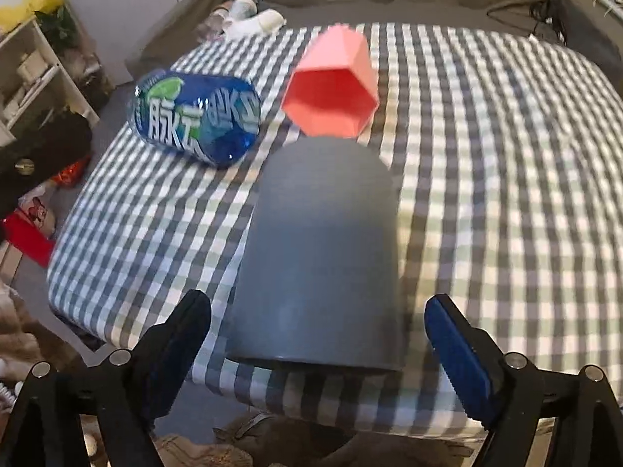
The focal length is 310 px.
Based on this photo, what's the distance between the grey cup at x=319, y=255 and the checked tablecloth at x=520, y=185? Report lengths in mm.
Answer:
It's about 160 mm.
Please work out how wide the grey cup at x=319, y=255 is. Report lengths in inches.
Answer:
About 2.5 in, judging by the image.
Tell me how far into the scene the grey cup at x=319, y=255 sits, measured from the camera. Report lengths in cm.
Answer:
10.9 cm or so.
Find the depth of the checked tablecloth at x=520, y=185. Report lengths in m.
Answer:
About 0.181 m from the camera.
